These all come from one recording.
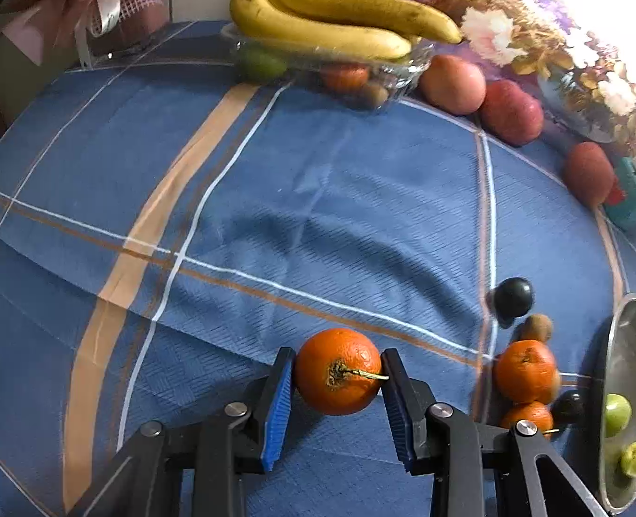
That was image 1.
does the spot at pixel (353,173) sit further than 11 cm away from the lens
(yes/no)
Yes
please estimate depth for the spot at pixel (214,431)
6.5 cm
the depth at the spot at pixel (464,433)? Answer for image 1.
6.0 cm
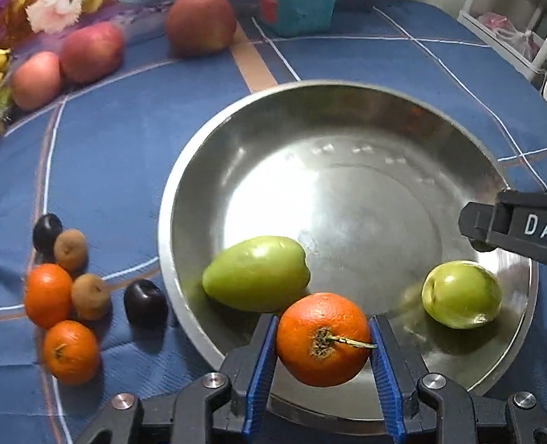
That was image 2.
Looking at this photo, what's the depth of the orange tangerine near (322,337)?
10.3 cm
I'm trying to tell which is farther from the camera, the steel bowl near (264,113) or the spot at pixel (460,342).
The steel bowl near (264,113)
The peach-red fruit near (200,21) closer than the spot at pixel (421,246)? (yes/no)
No
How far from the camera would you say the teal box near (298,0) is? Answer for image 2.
27.7 cm
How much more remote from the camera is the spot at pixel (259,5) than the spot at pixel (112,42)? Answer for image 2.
5.4 cm
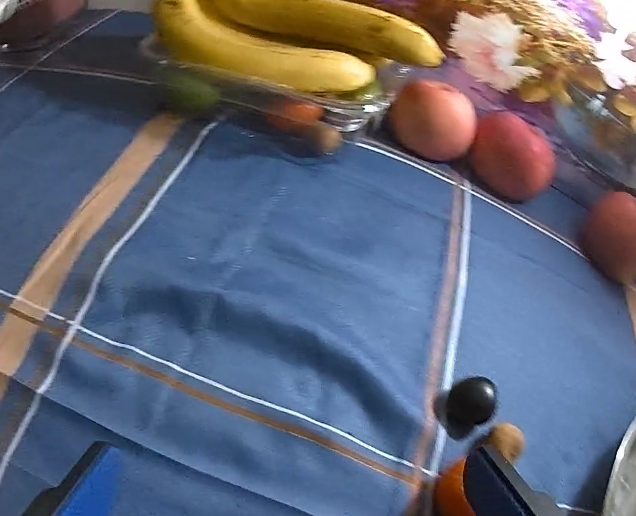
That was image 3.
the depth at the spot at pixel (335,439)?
18.1 cm
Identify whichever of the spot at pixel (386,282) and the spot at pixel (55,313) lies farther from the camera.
The spot at pixel (386,282)
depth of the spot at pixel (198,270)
21.6 cm
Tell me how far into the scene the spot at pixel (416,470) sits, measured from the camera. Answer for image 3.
18.1 cm
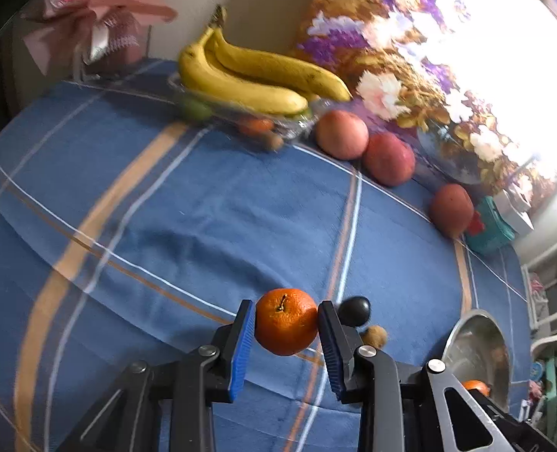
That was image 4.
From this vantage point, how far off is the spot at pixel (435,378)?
5.1 cm
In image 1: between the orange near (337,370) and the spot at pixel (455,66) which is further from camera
The spot at pixel (455,66)
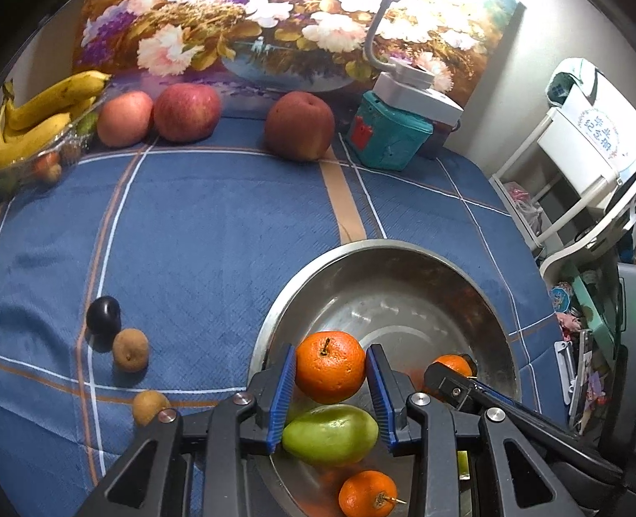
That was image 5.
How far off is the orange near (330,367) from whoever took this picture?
11.1 cm
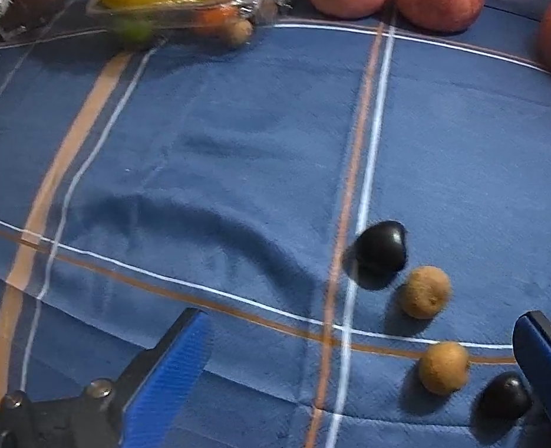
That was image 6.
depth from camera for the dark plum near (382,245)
17.1 cm
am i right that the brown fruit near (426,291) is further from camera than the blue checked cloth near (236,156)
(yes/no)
No
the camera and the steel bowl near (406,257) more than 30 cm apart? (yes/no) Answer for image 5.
No
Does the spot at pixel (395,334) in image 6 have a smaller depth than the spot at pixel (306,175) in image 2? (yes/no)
Yes
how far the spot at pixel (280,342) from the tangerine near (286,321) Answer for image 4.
1.2 cm
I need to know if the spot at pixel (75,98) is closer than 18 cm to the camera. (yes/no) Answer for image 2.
No
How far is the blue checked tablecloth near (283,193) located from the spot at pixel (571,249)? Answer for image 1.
27.2 cm
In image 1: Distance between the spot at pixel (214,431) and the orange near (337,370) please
5.3 cm
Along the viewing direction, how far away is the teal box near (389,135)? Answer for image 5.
26.6 cm
